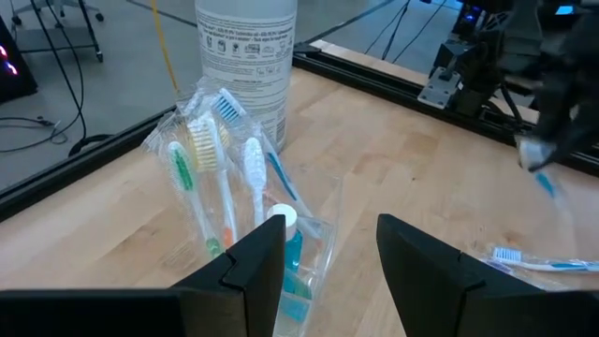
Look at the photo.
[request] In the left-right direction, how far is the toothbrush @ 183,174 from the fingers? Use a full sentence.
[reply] Measured sideways from the fingers, the position of the toothbrush @ 183,174 is 7.5 centimeters to the left.
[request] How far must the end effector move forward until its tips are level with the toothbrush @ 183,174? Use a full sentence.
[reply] The approach-axis offset between the TCP and the toothbrush @ 183,174 is 5.8 centimeters.
